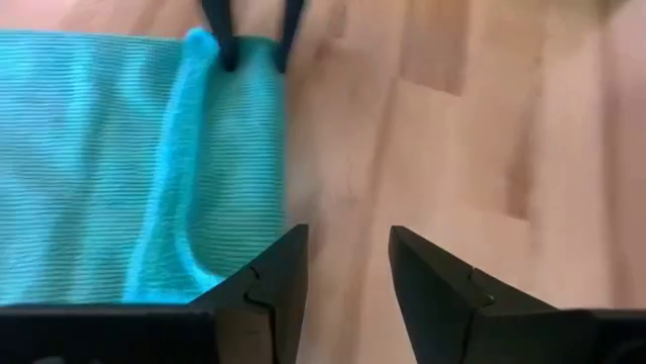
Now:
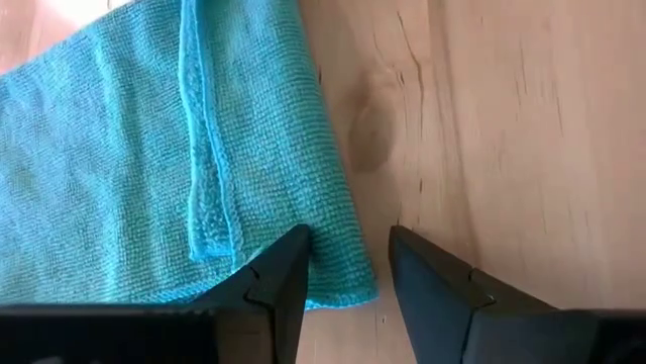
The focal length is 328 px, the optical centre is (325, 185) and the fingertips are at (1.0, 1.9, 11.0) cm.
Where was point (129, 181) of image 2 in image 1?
[70, 204]
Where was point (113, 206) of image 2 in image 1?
[39, 225]
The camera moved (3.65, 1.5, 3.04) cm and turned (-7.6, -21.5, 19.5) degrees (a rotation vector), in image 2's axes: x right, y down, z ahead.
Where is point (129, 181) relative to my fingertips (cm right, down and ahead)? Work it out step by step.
In image 1: (70, 204)
Lens distortion: small
Without the rotation = (70, 204) rotated by (7.6, 21.5, -19.5) degrees = (238, 212)
Disparity in x = 238 - 129 = 109 px
Pixels from centre = 238 - 325 = -87 px
Depth = (focal length * move right - pixels from centre * move ahead) / disparity = (328 * 3.65 - (-87) * 3.04) / 109 = (1197.2 - (-264.48)) / 109 = 1461.68 / 109 = 13.4 cm
Right of the camera = (x - centre x) * depth / focal length = (129 - 325) * 13.4 / 328 = -8.0 cm
Down from the camera = (y - centre y) * depth / focal length = (181 - 185) * 13.4 / 328 = -0.2 cm
From the fingertips = (right, down, depth) - fingertips = (-8.0, -0.2, 13.4) - (1.0, 1.9, 11.0) = (-9.0, -2.1, 2.4) cm
Between the fingers? no
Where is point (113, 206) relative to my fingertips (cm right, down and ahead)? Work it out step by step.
In image 1: (39, 225)
Lens distortion: small
Without the rotation = (39, 225) rotated by (7.6, 21.5, -19.5) degrees = (225, 234)
Disparity in x = 225 - 113 = 112 px
Pixels from centre = 225 - 325 = -100 px
Depth = (focal length * move right - pixels from centre * move ahead) / disparity = (328 * 3.65 - (-100) * 3.04) / 112 = (1197.2 - (-304)) / 112 = 1501.2 / 112 = 13.4 cm
Right of the camera = (x - centre x) * depth / focal length = (113 - 325) * 13.4 / 328 = -8.7 cm
Down from the camera = (y - centre y) * depth / focal length = (206 - 185) * 13.4 / 328 = 0.9 cm
From the fingertips = (right, down, depth) - fingertips = (-8.7, 0.9, 13.4) - (1.0, 1.9, 11.0) = (-9.7, -1.0, 2.4) cm
Between the fingers? no
